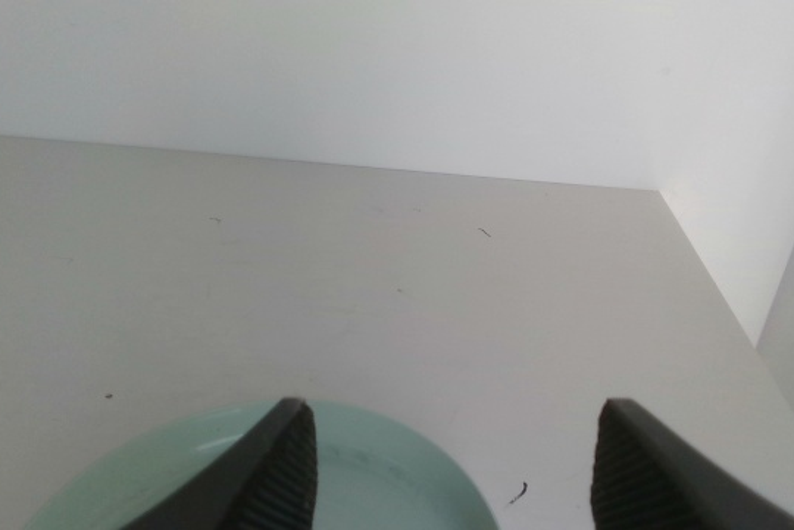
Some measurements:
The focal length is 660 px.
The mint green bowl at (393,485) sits 0.31 m from the camera.
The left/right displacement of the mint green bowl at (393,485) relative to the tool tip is 0.02 m left.
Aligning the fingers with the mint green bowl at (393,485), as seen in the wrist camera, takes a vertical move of 0.13 m down.
